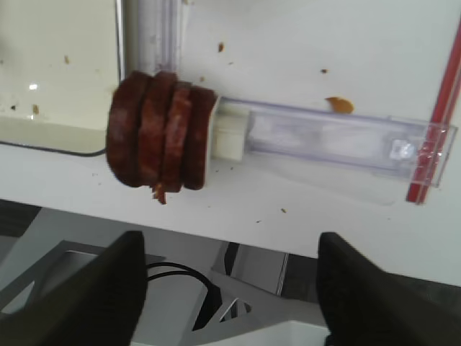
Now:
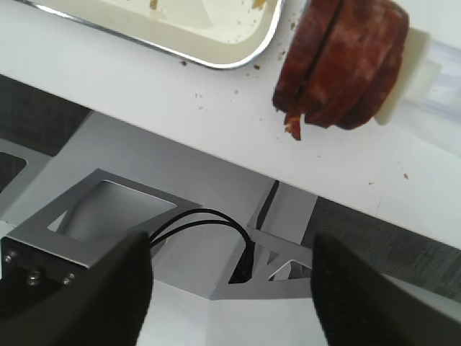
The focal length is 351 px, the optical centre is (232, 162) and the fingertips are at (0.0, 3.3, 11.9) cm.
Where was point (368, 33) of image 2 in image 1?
[169, 121]
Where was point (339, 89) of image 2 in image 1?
[162, 165]
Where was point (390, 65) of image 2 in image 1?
[198, 140]
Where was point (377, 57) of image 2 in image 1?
[179, 138]
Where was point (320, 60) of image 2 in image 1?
[139, 148]
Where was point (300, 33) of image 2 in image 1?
[109, 134]
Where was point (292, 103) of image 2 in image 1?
[139, 180]
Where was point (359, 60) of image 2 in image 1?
[166, 143]
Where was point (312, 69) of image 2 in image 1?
[135, 155]
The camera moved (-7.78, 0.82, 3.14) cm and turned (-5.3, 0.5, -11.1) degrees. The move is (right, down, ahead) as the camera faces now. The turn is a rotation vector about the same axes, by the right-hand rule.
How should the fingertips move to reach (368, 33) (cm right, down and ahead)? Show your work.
In image 1: (169, 121)
Lens distortion: small
With the camera's turn undone = (169, 121) rotated by (5.3, -0.5, 11.1) degrees = (177, 76)
Parallax in x = 177 - 368 = -191 px
Pixels from centre = 177 - 232 = -55 px
Depth = (focal length * move right - pixels from centre * move ahead) / parallax = (351 * (-7.78) - (-55) * 3.14) / (-191) = (-2730.78 - (-172.7)) / (-191) = -2558.08 / (-191) = 13.4 cm
Right of the camera = (x - centre x) * depth / focal length = (368 - 232) * 13.4 / 351 = 5.2 cm
Down from the camera = (y - centre y) * depth / focal length = (33 - 162) * 13.4 / 351 = -4.9 cm
From the fingertips = (right, down, depth) - fingertips = (5.2, -4.9, 13.4) - (0.0, 3.3, 11.9) = (5.2, -8.2, 1.5) cm
Is that point where the fingertips would close? no
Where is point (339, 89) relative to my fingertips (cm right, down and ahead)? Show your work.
In image 1: (162, 165)
Lens distortion: small
With the camera's turn undone = (162, 165) rotated by (5.3, -0.5, 11.1) degrees = (162, 119)
Parallax in x = 162 - 339 = -177 px
Pixels from centre = 162 - 232 = -70 px
Depth = (focal length * move right - pixels from centre * move ahead) / parallax = (351 * (-7.78) - (-70) * 3.14) / (-177) = (-2730.78 - (-219.8)) / (-177) = -2510.98 / (-177) = 14.2 cm
Right of the camera = (x - centre x) * depth / focal length = (339 - 232) * 14.2 / 351 = 4.3 cm
Down from the camera = (y - centre y) * depth / focal length = (89 - 162) * 14.2 / 351 = -3.0 cm
From the fingertips = (right, down, depth) - fingertips = (4.3, -3.0, 14.2) - (0.0, 3.3, 11.9) = (4.3, -6.3, 2.3) cm
Is that point where the fingertips would close? no
